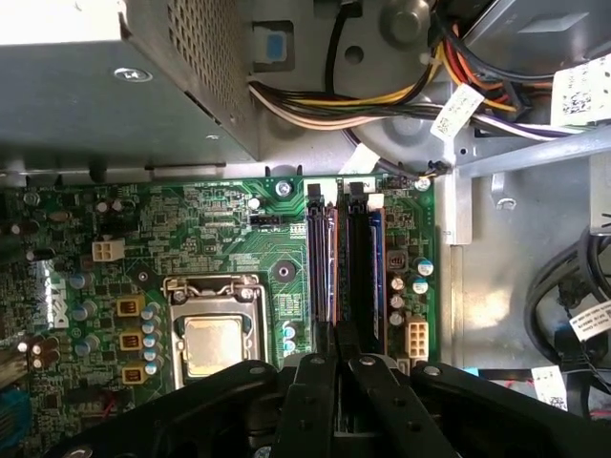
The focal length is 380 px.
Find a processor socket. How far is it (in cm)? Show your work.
Location: (217, 310)
Edges: (172, 333), (266, 322)
Span in the image = √((266 - 172)² + (333 - 322)²) = 95 px
True span ≈ 5.0 cm
Depth = focal length · true span / span in the image = 380 · 5.0 / 95 = 20.0 cm
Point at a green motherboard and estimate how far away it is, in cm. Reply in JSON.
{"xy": [109, 267], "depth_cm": 19.9}
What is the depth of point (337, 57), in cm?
20.2
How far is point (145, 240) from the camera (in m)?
0.199
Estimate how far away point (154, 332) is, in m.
0.197
